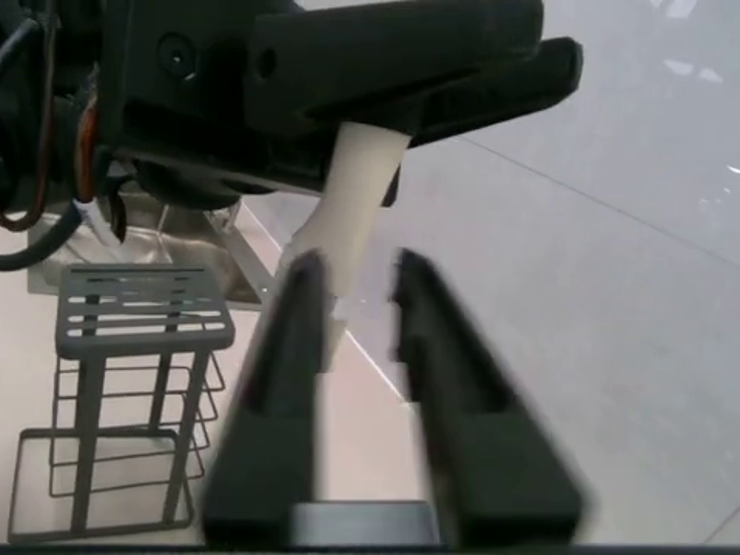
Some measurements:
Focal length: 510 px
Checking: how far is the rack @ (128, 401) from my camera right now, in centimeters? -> 52.5 cm
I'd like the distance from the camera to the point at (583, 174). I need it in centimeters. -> 60.7 cm
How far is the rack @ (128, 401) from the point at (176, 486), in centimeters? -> 16.9 cm
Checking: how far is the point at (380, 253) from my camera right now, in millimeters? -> 909 mm
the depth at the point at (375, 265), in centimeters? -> 91.6 cm
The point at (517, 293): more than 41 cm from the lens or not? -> yes
